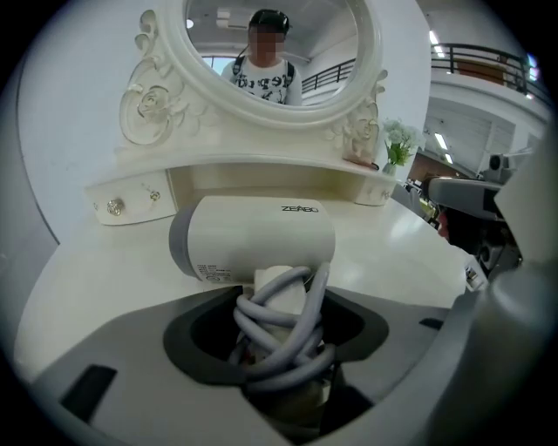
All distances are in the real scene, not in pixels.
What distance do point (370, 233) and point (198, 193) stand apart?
1.195ft

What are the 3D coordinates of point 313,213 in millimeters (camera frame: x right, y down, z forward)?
(26, -6, 95)

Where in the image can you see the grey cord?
(284, 326)

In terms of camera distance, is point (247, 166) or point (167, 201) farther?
point (247, 166)

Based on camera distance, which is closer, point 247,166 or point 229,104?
point 229,104

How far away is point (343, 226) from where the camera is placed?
233 mm

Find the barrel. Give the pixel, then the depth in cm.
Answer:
[253,234], 8.8 cm

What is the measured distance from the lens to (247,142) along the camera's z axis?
25.0 cm

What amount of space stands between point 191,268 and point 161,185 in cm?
15.4

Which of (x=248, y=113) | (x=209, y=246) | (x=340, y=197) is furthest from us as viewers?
(x=340, y=197)

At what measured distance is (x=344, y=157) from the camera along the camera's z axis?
13.45 inches

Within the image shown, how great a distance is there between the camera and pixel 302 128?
26.0 centimetres

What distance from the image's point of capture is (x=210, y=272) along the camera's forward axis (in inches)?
3.44

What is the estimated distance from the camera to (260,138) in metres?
0.253

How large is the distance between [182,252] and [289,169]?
0.283 metres

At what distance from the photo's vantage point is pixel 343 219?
25.4 cm

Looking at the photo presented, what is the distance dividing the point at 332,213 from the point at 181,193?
0.964 feet

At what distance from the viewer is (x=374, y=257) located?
18.0cm

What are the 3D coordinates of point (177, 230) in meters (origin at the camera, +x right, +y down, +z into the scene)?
(-0.073, 0.006, 0.082)
